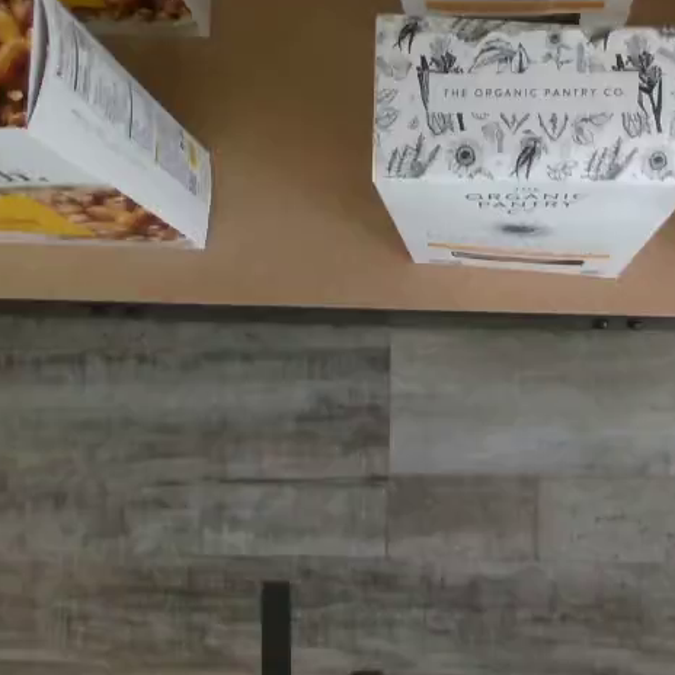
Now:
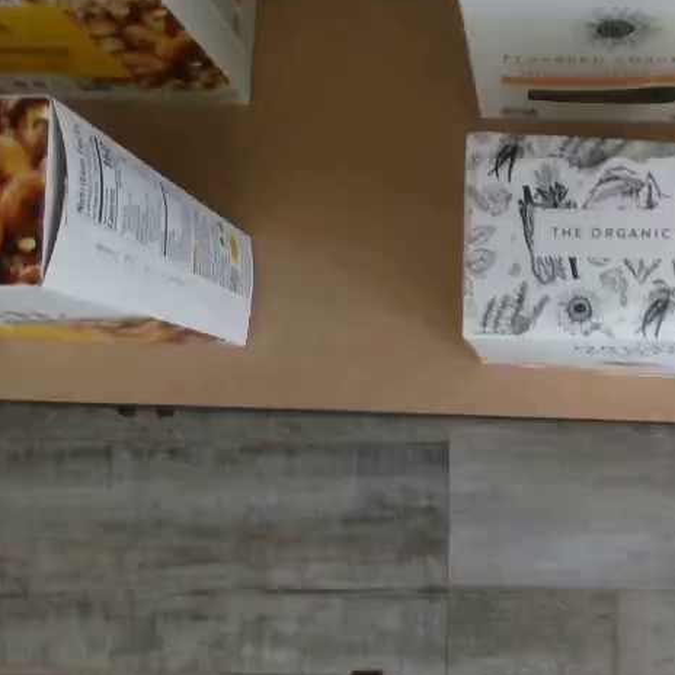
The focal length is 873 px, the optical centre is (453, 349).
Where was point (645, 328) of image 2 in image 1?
[517, 170]
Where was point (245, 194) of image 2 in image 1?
[204, 116]
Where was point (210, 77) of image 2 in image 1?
[174, 7]
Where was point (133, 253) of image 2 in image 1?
[102, 128]
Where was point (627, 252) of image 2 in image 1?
[503, 108]
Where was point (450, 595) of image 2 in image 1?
[389, 483]
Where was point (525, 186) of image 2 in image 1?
[422, 56]
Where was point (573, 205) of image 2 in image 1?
[460, 71]
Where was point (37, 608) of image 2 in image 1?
[15, 500]
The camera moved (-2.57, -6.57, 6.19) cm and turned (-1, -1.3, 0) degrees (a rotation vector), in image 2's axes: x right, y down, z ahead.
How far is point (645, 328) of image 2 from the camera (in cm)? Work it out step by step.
Match in image 1: (517, 170)
Lens distortion: small
With the camera's turn undone = (517, 170) rotated by (1, 1.3, 0) degrees = (537, 154)
Parallax in y = 154 − 328 = -174 px
Pixels from centre = 154 − 349 = -195 px
Depth = (focal length × move down − pixels from centre × move ahead) / parallax = (873 × (-6.57) − (-195) × 6.19) / (-174) = (-5735.61 − (-1207.05)) / (-174) = -4528.56 / (-174) = 26.0 cm
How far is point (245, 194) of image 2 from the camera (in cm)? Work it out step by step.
Match in image 1: (204, 116)
Lens distortion: small
With the camera's turn undone = (204, 116) rotated by (1, 1.3, 0) degrees = (224, 101)
Parallax in y = 101 − 194 = -93 px
Pixels from centre = 101 − 349 = -248 px
Depth = (focal length × move down − pixels from centre × move ahead) / parallax = (873 × (-6.57) − (-248) × 6.19) / (-93) = (-5735.61 − (-1535.12)) / (-93) = -4200.49 / (-93) = 45.2 cm
